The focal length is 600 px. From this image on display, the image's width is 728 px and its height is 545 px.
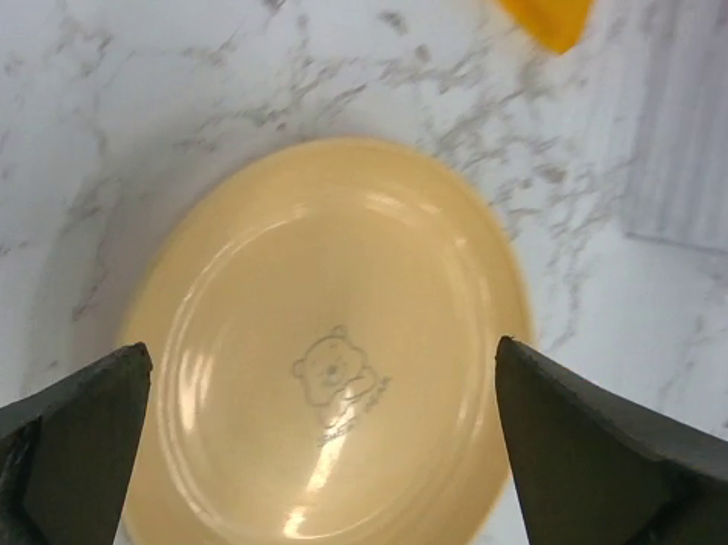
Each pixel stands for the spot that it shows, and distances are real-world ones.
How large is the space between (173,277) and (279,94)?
0.089 meters

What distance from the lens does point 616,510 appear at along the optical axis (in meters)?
0.088

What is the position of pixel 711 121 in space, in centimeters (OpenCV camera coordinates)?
(24.6, -10.7, 43.9)

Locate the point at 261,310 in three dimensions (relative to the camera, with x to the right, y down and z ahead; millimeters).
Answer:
(-41, 15, 234)

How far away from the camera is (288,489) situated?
244 mm

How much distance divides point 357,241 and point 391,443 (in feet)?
0.310

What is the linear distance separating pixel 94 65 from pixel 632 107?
31.7 cm

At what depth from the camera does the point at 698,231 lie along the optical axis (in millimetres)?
435

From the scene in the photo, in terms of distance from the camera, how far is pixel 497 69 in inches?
12.27

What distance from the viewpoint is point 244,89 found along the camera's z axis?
0.761 ft

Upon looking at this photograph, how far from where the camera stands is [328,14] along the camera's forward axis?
0.253 m

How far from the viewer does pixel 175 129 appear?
0.712 ft

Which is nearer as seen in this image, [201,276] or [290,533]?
[201,276]

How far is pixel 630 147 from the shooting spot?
0.383 metres

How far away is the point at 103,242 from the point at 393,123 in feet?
0.453

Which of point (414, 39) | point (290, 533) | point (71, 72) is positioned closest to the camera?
point (71, 72)

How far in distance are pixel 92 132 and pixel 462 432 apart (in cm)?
21.1

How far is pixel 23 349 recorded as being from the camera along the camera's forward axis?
190 millimetres

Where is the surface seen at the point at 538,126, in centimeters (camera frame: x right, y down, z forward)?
(9.4, -7.9, 33.2)

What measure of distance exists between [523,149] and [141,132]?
0.201m

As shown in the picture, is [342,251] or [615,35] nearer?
[342,251]

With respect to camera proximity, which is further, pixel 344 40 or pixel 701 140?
pixel 701 140

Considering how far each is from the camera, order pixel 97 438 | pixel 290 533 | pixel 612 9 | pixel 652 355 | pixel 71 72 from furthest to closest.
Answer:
pixel 652 355, pixel 612 9, pixel 290 533, pixel 71 72, pixel 97 438
